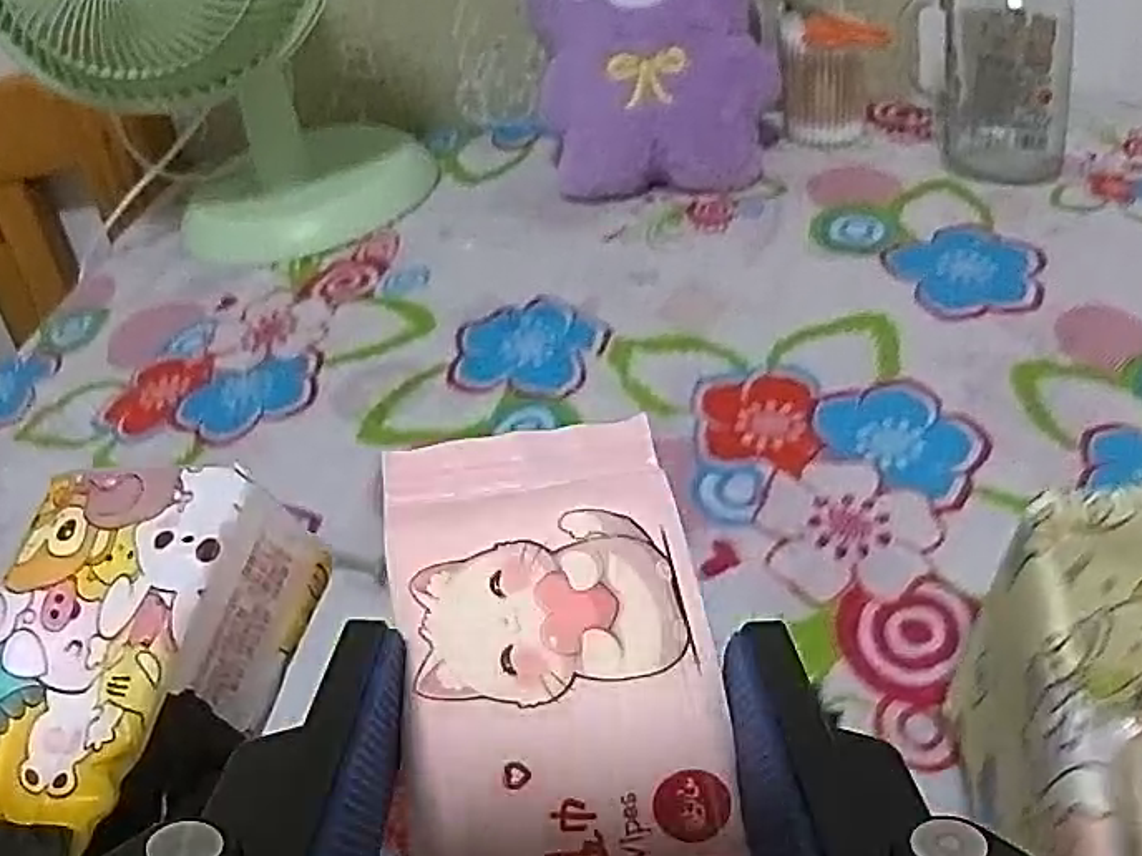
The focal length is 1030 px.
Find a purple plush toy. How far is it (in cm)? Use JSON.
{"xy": [656, 22], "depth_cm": 55.0}
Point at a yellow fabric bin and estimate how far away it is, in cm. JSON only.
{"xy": [1104, 603], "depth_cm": 22.4}
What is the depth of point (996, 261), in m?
0.482
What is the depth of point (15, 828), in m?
0.104
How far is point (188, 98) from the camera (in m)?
0.519
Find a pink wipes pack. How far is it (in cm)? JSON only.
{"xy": [565, 685], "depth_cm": 11.8}
